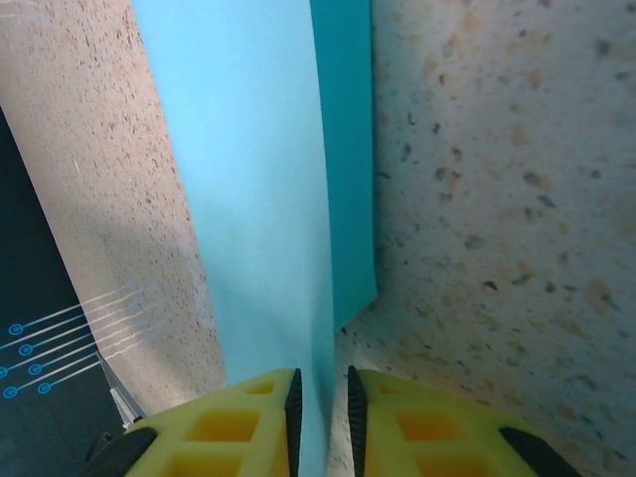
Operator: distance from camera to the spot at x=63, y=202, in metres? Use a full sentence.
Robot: The depth of the spot at x=63, y=202 is 0.396 metres.
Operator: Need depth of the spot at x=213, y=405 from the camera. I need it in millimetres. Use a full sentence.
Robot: The range from the camera to the spot at x=213, y=405 is 70 millimetres.
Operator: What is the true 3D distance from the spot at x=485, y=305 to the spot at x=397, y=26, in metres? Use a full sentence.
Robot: The vector from the spot at x=485, y=305 to the spot at x=397, y=26 has a length of 0.052 metres.
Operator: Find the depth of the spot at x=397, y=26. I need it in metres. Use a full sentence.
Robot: Seen from the camera, the spot at x=397, y=26 lies at a depth of 0.066 metres.
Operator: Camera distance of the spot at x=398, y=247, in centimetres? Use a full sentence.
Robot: From where the picture was taken, the spot at x=398, y=247 is about 8.2 centimetres away.
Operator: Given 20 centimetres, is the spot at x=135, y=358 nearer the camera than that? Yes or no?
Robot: no
